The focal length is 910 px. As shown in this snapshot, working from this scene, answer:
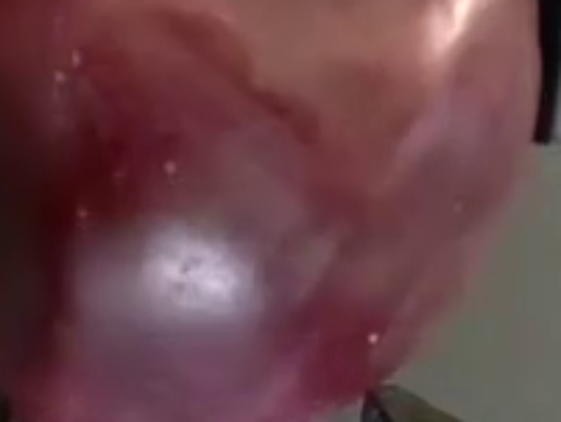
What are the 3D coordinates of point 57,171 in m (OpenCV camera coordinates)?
(-0.020, -0.004, 0.081)

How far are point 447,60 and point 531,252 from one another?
0.273 ft

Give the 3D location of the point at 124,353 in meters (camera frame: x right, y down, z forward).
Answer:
(-0.015, 0.014, 0.088)

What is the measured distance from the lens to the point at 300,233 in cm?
8.5

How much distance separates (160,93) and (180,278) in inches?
0.68

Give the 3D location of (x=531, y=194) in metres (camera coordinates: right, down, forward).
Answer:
(0.043, -0.002, 0.167)

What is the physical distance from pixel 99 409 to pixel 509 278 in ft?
0.284

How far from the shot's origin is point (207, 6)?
0.259 ft

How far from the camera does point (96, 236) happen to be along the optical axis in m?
0.082

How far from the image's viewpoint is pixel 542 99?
0.352 feet

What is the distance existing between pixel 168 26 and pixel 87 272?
24 mm

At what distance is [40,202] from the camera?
3.27 inches

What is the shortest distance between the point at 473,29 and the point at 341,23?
13 mm

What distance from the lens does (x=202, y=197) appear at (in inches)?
3.20

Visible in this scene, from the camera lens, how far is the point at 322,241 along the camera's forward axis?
86mm

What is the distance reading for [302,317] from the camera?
9.0cm

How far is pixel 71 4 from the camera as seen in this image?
78 millimetres
